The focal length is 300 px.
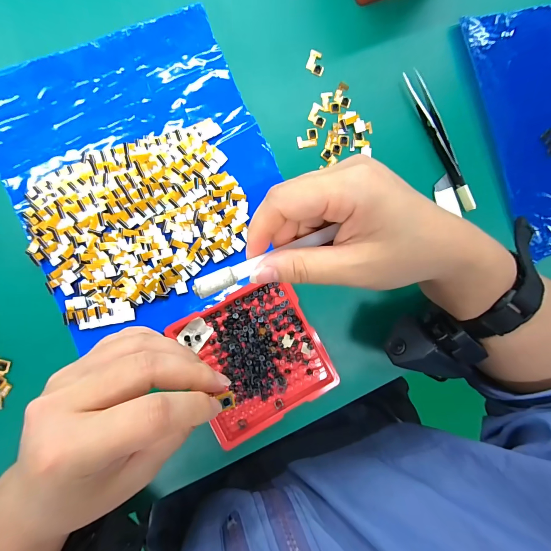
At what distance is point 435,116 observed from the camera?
255mm

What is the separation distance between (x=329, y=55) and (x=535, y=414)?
1.049 feet

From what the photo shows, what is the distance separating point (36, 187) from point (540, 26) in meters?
0.455

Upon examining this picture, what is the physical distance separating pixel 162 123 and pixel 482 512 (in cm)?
34.9

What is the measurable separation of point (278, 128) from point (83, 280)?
0.193 metres

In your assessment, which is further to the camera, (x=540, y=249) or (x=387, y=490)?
(x=540, y=249)

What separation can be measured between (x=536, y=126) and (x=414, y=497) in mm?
329

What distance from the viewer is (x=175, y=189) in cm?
23.5

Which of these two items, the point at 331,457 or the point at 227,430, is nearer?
the point at 227,430

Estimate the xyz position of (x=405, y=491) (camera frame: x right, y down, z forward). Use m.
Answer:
(0.096, 0.158, 0.221)

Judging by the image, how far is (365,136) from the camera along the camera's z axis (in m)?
0.254

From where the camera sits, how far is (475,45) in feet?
0.872

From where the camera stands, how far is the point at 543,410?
214 millimetres

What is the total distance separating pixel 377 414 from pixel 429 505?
152 mm

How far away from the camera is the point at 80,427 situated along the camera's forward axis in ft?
0.393

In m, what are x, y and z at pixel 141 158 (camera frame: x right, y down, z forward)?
(-0.104, -0.091, 0.233)

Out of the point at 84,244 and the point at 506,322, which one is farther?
the point at 84,244

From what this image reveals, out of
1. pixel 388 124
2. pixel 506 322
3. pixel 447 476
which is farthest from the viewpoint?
pixel 388 124

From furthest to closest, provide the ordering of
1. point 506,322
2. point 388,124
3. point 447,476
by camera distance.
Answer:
point 388,124
point 447,476
point 506,322

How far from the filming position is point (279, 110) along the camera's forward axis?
0.817ft

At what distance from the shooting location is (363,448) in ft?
0.909

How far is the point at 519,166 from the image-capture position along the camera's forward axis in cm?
26.5

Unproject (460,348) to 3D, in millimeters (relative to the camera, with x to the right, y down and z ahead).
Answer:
(118, 47, 193)
